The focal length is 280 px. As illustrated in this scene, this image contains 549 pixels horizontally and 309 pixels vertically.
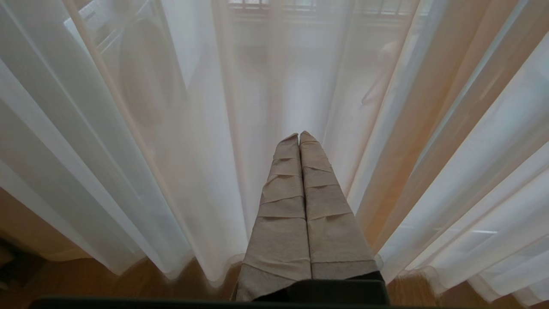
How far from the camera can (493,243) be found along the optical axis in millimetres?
819

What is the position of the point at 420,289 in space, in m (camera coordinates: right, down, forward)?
(0.576, 0.530, 1.080)

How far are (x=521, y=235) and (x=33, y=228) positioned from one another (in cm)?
153.8

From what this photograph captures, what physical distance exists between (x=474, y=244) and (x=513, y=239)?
116 millimetres

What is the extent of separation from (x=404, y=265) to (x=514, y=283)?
0.422 metres

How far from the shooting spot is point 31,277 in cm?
110.2

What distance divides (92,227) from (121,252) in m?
0.183

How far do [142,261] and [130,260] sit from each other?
0.045m

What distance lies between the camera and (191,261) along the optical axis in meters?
1.131

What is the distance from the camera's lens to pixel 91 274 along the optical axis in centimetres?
110.9

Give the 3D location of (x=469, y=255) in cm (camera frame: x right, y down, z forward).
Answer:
(64.4, 33.0, 90.3)

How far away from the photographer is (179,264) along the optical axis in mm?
1111

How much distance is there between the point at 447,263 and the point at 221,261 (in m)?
0.830

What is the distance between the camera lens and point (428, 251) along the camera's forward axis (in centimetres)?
95.8

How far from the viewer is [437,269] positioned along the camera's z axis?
103.7 centimetres

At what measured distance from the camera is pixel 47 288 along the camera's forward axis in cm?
107.9

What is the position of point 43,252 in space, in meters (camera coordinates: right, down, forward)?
(-0.925, 0.386, 1.090)

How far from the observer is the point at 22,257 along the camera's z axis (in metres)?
1.107
